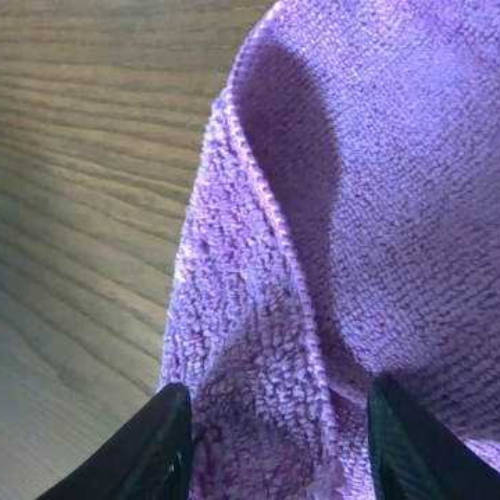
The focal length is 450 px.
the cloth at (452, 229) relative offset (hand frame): 4 cm right, 3 cm up and 2 cm forward
